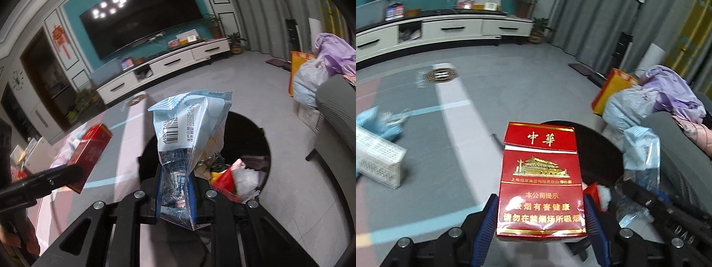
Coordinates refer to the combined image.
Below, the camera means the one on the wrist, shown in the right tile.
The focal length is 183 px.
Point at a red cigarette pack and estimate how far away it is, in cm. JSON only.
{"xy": [541, 177], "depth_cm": 11.8}
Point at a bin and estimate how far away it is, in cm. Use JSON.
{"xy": [595, 151], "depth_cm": 38.5}
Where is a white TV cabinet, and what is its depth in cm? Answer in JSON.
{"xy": [428, 35], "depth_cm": 117.0}
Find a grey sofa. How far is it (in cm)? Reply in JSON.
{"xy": [696, 169], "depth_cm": 48.4}
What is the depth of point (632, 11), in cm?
131.5
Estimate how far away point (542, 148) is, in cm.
13.0
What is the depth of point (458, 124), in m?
0.281
